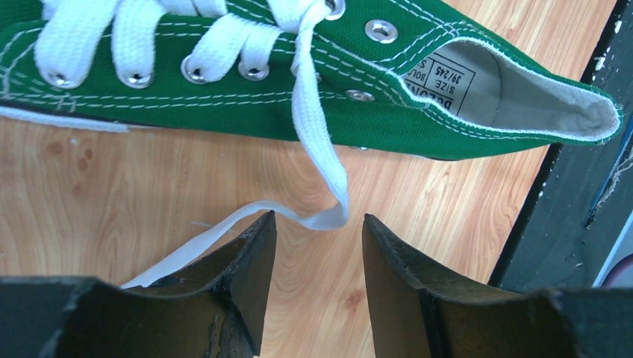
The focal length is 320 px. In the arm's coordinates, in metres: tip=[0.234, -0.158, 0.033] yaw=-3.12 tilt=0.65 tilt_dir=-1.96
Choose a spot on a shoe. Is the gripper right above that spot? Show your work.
Shoe: at (247, 104)
Where the gripper would land: (304, 199)
Gap right in the picture ≈ -0.032 m
Gap up in the picture ≈ 0.054 m
Picture right, in the arm's axes = (cos(yaw), sin(yaw)) = (cos(-3.12), sin(-3.12)) = (-1.000, -0.022)
Picture up, in the arm's axes = (-sin(yaw), cos(yaw)) = (0.022, -1.000)
Move = gap right × picture right + gap up × picture up = -0.032 × (-1.000, -0.022) + 0.054 × (0.022, -1.000) = (0.033, -0.053) m
New position = tip + move = (0.234, -0.158) + (0.033, -0.053) = (0.267, -0.211) m
Distance to move = √(0.033² + (-0.053)²) = 0.062 m
Lined up (within 0.02 m)? 0.062 ≥ 0.02, so no
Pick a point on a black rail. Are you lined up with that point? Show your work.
Black rail: at (555, 216)
Where the gripper would land: (304, 199)
Gap right in the picture ≈ 0.206 m
Gap up in the picture ≈ -0.037 m
Picture right, in the arm's axes = (cos(yaw), sin(yaw)) = (cos(-3.12), sin(-3.12)) = (-1.000, -0.022)
Picture up, in the arm's axes = (-sin(yaw), cos(yaw)) = (0.022, -1.000)
Move = gap right × picture right + gap up × picture up = 0.206 × (-1.000, -0.022) + (-0.037) × (0.022, -1.000) = (-0.207, 0.032) m
New position = tip + move = (0.234, -0.158) + (-0.207, 0.032) = (0.027, -0.126) m
Distance to move = √((-0.207)² + 0.032²) = 0.209 m
Lined up (within 0.02 m)? 0.209 ≥ 0.02, so no
